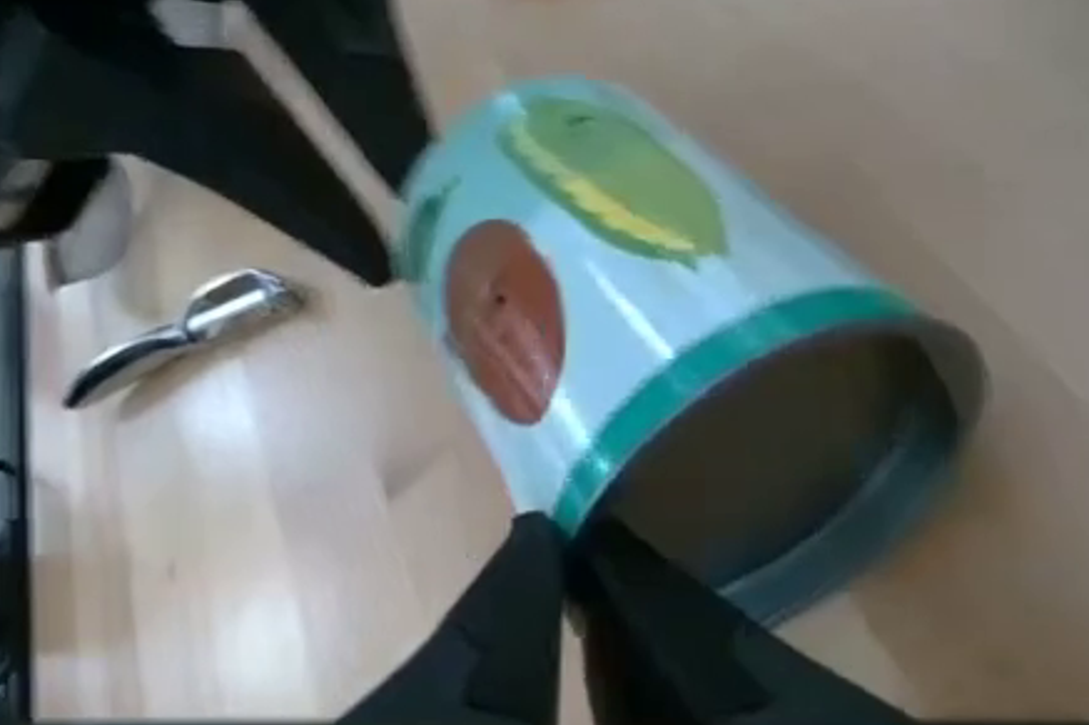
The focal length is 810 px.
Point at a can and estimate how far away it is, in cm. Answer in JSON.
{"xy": [646, 345], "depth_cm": 9.8}
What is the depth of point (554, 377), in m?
0.106
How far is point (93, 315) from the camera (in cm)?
40.9
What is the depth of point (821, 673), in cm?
6.3
